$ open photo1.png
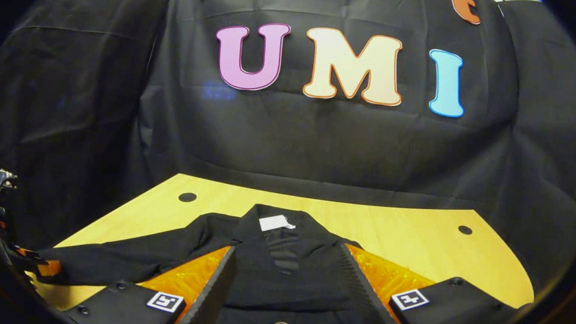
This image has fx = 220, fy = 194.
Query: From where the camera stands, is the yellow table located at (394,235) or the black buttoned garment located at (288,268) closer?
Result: The black buttoned garment
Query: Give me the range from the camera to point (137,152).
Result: Approximately 85.1 centimeters
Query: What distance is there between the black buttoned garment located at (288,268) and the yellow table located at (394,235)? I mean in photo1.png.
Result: Approximately 28.2 centimeters
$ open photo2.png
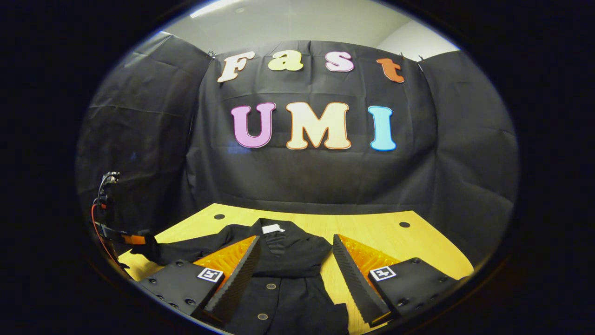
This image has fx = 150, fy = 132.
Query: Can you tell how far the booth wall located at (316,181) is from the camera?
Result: Approximately 86.1 centimeters
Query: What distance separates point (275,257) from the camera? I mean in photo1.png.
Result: Approximately 36.4 centimeters
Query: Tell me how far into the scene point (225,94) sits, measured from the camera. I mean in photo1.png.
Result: Approximately 80.3 centimeters
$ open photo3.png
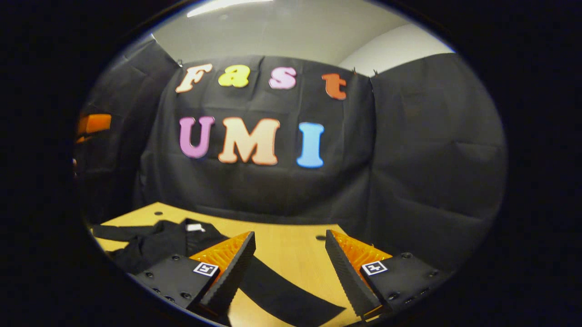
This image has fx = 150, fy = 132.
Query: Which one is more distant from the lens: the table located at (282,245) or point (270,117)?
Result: Point (270,117)
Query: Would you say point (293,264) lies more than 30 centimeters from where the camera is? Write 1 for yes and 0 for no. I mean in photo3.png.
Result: 1
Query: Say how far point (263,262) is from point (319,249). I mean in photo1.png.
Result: Approximately 11.8 centimeters
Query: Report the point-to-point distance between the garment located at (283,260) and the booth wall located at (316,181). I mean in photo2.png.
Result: Approximately 58.7 centimeters
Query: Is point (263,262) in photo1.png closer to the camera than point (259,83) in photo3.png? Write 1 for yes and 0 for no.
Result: 1
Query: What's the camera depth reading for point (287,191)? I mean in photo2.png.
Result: Approximately 90.2 centimeters
